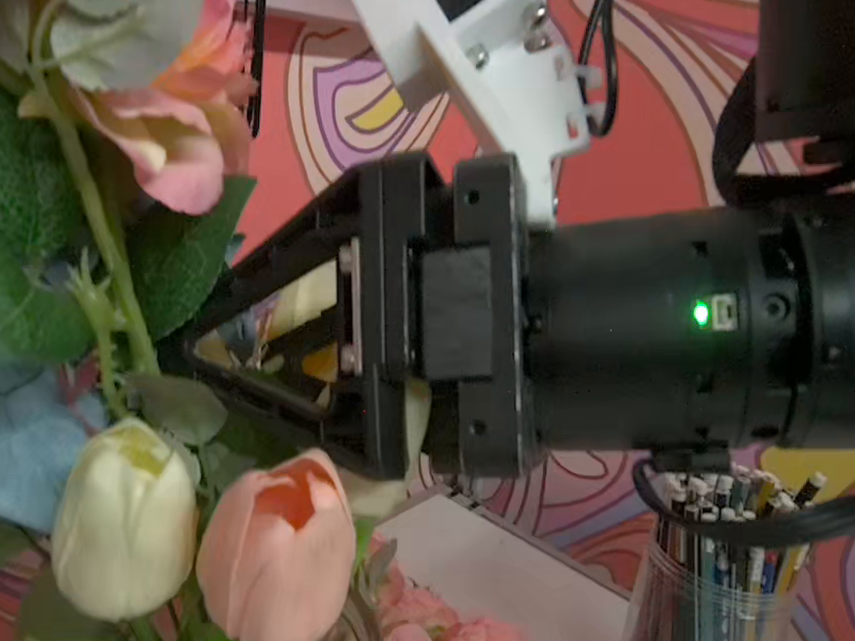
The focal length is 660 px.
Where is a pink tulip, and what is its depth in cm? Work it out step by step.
Location: (279, 535)
Edges: (200, 584), (355, 536)
Apparent size = √((355 − 200)² + (584 − 536)²) = 162 px
True size ≈ 3.5 cm
Distance = focal length × true size ÷ apparent size = 660 × 3.5 ÷ 162 = 14.3 cm
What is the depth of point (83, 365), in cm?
15.5
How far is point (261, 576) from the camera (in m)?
0.136
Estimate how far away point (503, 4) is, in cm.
17.5
